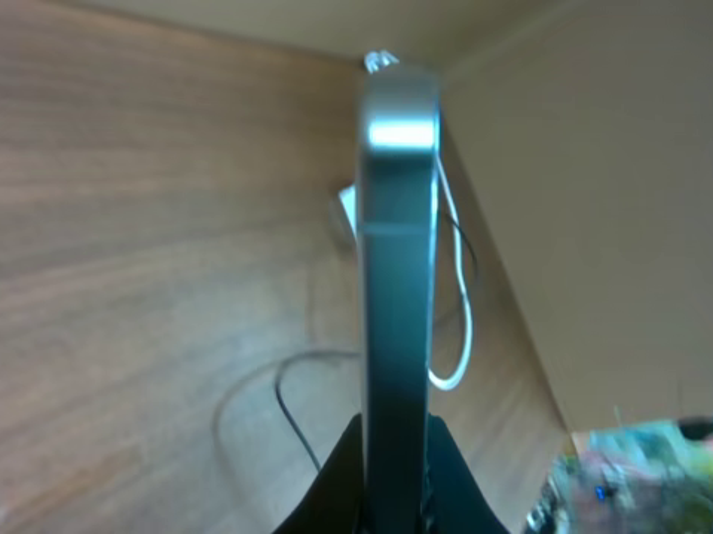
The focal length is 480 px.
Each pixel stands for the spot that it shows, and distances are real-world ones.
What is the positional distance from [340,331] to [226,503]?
8.68 inches

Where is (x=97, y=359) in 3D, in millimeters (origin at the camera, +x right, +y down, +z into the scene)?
(-193, 70, 377)

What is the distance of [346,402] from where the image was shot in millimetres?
541

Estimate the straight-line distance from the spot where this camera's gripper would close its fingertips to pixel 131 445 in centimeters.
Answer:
34.5

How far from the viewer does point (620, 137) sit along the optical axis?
2.561 feet

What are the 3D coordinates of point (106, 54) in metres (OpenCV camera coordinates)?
(-0.229, -0.196, 0.463)

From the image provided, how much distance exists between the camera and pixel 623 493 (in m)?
2.17

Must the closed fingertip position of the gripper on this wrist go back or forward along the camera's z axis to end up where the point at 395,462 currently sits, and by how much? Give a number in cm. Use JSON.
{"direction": "back", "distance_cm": 3.1}

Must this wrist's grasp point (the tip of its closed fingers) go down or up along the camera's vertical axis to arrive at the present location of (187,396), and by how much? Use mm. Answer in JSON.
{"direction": "down", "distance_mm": 75}

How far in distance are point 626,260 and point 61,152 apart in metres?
0.83

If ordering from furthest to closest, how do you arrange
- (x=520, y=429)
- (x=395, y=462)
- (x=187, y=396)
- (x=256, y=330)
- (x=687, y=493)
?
(x=687, y=493), (x=520, y=429), (x=256, y=330), (x=187, y=396), (x=395, y=462)

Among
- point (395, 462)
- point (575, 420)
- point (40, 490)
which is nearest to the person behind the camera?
point (395, 462)

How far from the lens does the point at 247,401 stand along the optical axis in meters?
0.46

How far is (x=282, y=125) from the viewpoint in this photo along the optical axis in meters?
0.61

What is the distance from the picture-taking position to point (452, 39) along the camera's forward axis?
0.86m

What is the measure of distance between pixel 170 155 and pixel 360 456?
46.3 cm

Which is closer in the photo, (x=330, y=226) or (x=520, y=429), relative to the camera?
(x=330, y=226)

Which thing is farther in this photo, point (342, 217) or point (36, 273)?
point (342, 217)

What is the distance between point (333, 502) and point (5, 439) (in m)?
0.35

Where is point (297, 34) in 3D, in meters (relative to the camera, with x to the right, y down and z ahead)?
(-0.078, -0.316, 0.662)

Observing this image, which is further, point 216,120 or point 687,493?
point 687,493

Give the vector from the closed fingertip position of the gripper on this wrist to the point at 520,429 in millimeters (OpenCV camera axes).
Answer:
(278, 249, 717)

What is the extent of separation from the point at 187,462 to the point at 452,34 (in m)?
0.79

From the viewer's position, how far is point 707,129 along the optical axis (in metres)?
0.70

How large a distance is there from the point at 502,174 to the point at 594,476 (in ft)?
6.67

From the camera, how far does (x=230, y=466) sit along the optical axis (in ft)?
1.39

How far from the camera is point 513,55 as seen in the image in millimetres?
869
